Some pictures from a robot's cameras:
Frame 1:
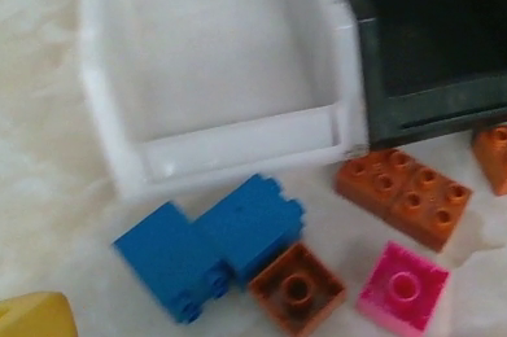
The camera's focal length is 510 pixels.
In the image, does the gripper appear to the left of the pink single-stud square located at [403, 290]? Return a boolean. true
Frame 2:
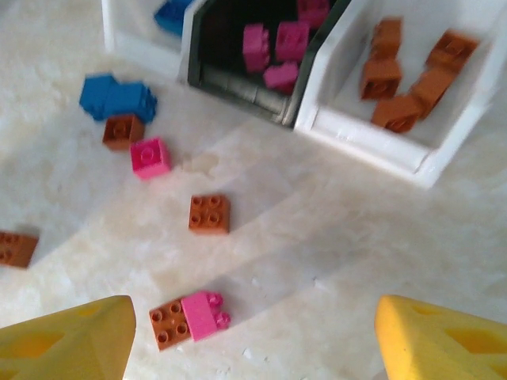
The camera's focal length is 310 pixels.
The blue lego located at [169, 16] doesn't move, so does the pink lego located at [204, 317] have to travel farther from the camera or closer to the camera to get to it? farther
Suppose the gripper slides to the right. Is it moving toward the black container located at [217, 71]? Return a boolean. false
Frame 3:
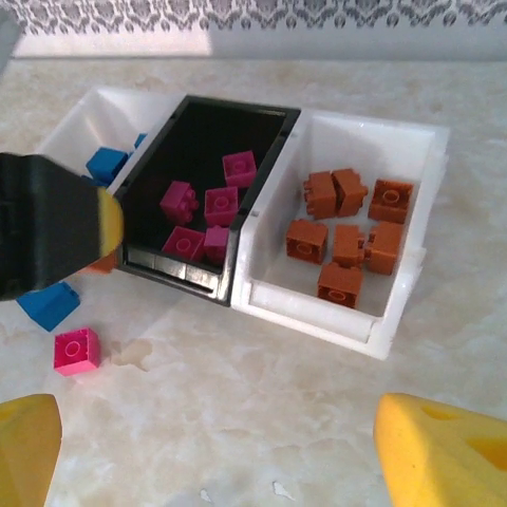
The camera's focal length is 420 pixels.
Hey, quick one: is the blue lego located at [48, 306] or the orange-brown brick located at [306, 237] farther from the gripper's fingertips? the blue lego
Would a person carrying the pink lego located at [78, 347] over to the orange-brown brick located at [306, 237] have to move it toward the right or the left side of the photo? right
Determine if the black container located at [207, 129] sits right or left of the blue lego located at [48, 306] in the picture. right
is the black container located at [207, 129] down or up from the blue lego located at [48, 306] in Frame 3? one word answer up
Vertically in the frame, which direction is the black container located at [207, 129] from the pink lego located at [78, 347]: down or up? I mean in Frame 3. up
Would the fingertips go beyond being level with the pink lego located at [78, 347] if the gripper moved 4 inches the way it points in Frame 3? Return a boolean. false
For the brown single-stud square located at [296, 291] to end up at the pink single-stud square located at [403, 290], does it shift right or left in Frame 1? right
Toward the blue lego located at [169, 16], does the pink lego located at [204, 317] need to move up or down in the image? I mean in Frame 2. up
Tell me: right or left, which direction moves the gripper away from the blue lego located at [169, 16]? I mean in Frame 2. right
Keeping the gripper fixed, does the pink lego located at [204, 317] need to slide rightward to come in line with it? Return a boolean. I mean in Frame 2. true
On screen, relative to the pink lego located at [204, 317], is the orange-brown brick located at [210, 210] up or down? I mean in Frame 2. up
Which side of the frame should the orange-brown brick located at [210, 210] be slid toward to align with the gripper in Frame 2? right
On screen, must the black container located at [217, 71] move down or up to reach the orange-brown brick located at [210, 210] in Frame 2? down
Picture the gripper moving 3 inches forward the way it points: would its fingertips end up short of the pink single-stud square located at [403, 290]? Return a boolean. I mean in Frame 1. true
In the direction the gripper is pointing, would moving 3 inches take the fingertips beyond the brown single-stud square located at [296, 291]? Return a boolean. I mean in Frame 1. false
